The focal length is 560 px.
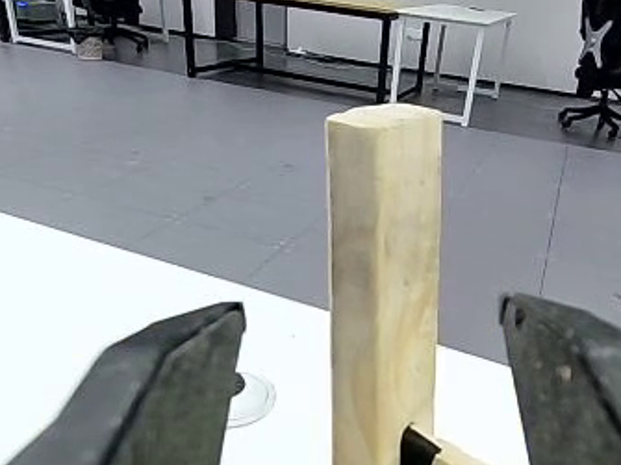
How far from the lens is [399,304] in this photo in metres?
0.130

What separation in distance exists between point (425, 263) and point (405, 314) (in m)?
0.014

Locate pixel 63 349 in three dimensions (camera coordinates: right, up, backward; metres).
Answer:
(-0.173, -0.084, -0.427)

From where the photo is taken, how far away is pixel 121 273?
1.690 feet

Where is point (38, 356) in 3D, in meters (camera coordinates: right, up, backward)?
(-0.187, -0.087, -0.421)

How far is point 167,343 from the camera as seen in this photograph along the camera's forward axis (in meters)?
0.080

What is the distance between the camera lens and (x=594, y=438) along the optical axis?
61 millimetres

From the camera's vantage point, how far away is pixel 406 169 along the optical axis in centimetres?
12.2

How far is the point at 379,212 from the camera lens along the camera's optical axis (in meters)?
0.118

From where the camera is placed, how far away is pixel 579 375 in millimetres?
65

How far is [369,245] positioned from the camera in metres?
0.121

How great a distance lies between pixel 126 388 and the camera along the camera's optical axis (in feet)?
0.233

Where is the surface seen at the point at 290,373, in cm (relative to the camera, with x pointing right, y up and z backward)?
(-1.4, -10.1, -40.1)
